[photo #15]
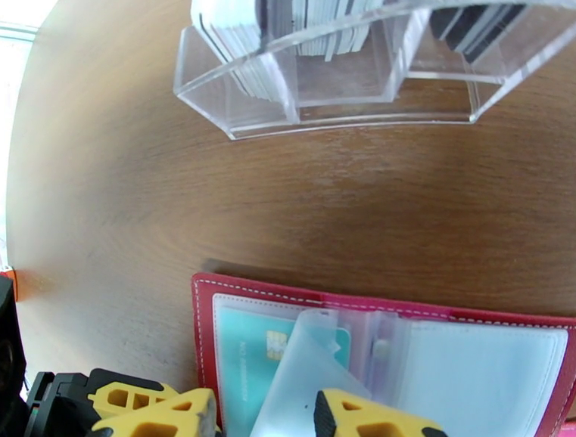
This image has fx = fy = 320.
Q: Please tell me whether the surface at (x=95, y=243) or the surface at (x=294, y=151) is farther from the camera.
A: I think the surface at (x=95, y=243).
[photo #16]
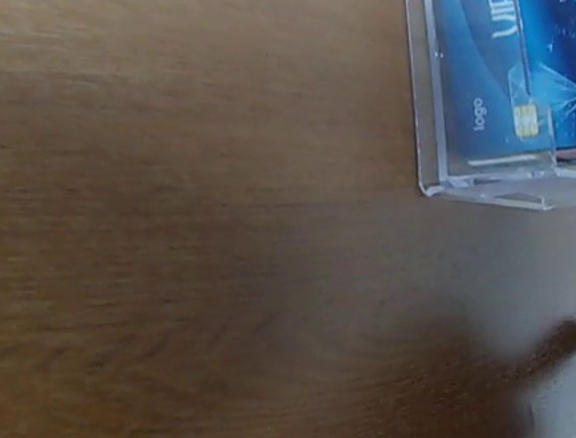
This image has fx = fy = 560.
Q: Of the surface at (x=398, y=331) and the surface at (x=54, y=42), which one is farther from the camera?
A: The surface at (x=398, y=331).
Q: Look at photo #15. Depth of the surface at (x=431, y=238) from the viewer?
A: It's about 3.6 inches away.
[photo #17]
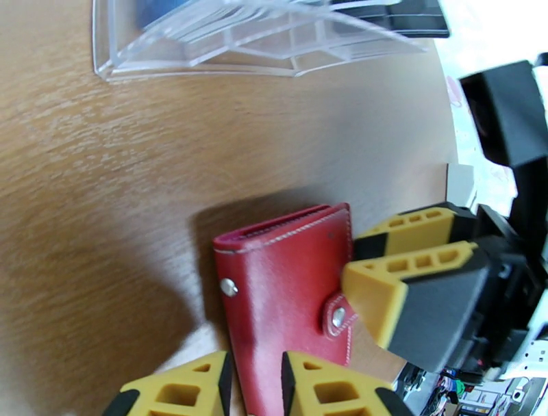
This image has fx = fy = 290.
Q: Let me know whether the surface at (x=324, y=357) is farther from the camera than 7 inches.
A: no
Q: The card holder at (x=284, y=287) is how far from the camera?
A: It's about 4.2 inches away.
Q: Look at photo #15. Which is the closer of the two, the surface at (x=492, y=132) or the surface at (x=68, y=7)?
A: Closer: the surface at (x=492, y=132)
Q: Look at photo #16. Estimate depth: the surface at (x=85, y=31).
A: The camera is 4.8 inches from the surface at (x=85, y=31).
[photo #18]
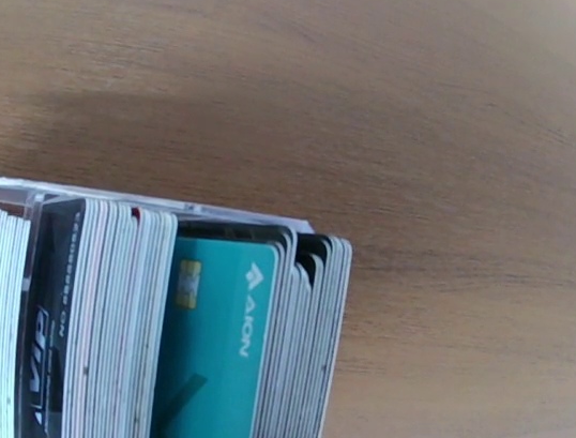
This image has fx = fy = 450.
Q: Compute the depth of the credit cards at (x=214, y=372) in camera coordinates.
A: I'd say 3.5 inches.
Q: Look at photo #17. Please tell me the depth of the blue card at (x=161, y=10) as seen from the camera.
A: I'd estimate 2.5 inches.
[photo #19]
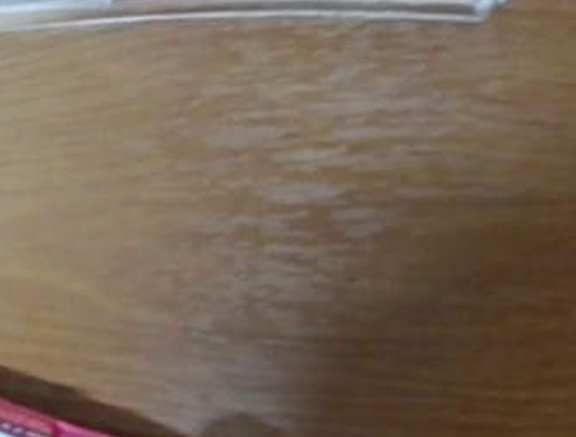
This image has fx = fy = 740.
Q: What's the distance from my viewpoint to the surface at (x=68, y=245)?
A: Roughly 4.7 inches from the viewpoint.
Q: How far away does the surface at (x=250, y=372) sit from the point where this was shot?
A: Its depth is about 4.2 inches.
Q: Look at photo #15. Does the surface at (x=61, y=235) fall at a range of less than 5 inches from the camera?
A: no
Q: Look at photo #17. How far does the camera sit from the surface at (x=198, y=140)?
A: Estimated at 3.8 inches.
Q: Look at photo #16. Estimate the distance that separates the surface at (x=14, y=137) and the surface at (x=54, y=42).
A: roughly 1.0 inches
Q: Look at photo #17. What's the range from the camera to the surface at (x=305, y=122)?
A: The camera is 5.2 inches from the surface at (x=305, y=122).
